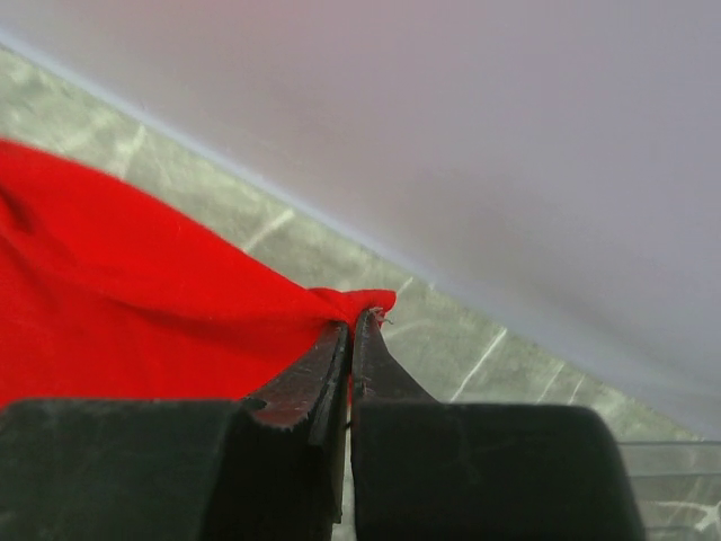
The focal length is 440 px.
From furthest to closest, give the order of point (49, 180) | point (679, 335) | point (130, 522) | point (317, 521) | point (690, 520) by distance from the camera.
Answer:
point (690, 520), point (679, 335), point (49, 180), point (317, 521), point (130, 522)

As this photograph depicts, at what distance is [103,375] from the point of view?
198 millimetres

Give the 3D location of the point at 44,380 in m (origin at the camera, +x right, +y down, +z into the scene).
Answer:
(-0.140, 0.048, 0.189)

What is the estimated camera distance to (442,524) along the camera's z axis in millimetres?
28

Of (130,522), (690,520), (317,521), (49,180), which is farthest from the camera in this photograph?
(690,520)

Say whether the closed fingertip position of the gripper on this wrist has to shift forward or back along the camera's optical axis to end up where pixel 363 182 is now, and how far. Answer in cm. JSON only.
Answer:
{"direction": "forward", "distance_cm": 7.4}

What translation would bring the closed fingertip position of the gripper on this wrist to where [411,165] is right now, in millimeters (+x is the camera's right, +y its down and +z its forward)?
(25, -65, 53)

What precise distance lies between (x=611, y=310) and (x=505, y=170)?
4.11 inches

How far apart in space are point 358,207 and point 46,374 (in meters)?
0.16

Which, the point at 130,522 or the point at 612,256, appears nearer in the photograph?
the point at 130,522

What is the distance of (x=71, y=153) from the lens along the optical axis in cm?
22.9

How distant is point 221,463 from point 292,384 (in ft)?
0.18

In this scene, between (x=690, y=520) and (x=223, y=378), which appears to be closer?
(x=223, y=378)

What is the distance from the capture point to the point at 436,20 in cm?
15.0

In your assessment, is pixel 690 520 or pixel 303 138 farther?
pixel 690 520

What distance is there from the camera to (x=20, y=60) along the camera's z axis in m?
0.23

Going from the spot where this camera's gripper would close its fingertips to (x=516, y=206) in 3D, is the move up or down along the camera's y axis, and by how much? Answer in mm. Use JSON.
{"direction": "up", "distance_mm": 46}

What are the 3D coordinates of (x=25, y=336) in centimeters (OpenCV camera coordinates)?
(-14.9, 3.0, 19.0)

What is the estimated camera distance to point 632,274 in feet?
0.68

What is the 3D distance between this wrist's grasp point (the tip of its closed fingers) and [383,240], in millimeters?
115

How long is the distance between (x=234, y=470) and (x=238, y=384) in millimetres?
189

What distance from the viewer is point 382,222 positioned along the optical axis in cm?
24.5

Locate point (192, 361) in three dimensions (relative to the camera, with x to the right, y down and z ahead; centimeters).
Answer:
(-8.4, 4.4, 21.0)

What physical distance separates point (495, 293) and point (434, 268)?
3.9 cm

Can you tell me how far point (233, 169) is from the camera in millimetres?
252

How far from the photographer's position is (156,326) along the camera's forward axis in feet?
0.68

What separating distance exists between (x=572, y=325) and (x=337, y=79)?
0.19m
